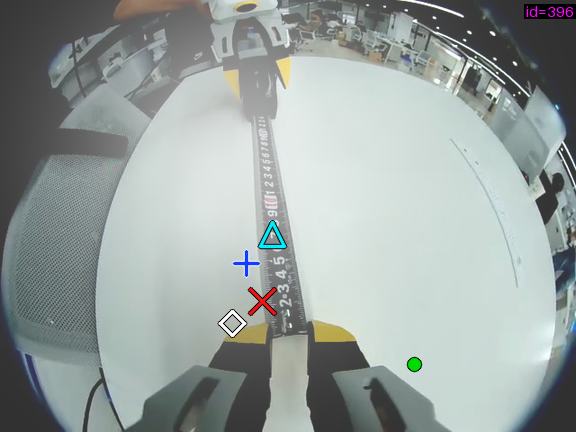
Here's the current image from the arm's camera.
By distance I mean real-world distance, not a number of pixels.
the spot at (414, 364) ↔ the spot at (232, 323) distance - 157 millimeters
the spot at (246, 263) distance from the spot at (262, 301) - 33 millimeters
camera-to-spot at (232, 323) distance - 125 millimeters
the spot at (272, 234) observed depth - 142 millimeters
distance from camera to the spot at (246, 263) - 145 millimeters
